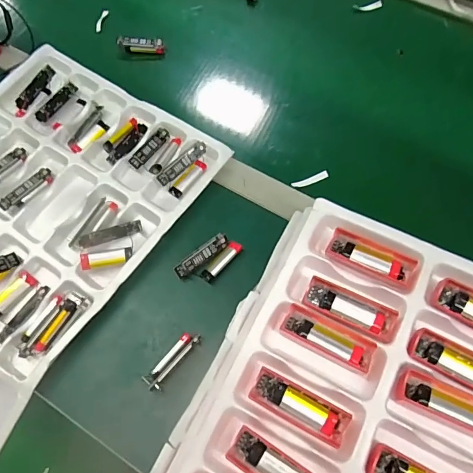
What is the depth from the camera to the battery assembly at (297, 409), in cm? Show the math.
Edge pixels: (257, 380), (337, 428)
Physical size across the line of sight ≈ 7.6 cm
Apparent size = √((337 - 257)² + (428 - 380)²) = 93 px
Focal length ≈ 400 px
Depth = focal length · physical size / apparent size = 400 · 7.6 / 93 = 32.7 cm
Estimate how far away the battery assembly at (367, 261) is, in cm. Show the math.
Edge pixels: (332, 242), (405, 273)
Physical size across the line of sight ≈ 7.4 cm
Apparent size = √((405 - 332)² + (273 - 242)²) = 79 px
Depth = focal length · physical size / apparent size = 400 · 7.4 / 79 = 37.5 cm
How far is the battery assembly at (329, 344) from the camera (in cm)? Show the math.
Edge pixels: (287, 319), (363, 359)
Physical size across the line of sight ≈ 7.5 cm
Apparent size = √((363 - 287)² + (359 - 319)²) = 86 px
Depth = focal length · physical size / apparent size = 400 · 7.5 / 86 = 34.9 cm
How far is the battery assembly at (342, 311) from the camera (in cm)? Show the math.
Edge pixels: (308, 290), (384, 325)
Physical size across the line of sight ≈ 7.5 cm
Apparent size = √((384 - 308)² + (325 - 290)²) = 84 px
Depth = focal length · physical size / apparent size = 400 · 7.5 / 84 = 35.7 cm
